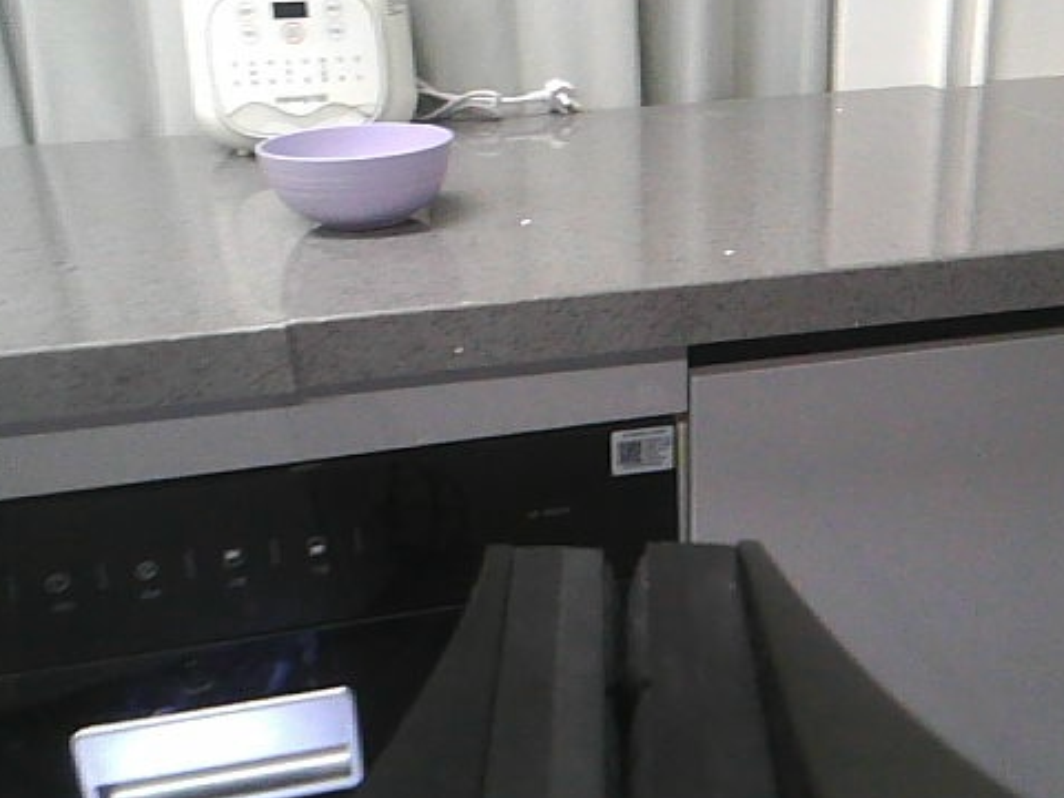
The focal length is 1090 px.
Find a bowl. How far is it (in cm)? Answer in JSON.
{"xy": [360, 178], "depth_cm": 72.4}
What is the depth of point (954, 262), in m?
0.66
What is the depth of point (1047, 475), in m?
0.74
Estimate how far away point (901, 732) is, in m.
0.08
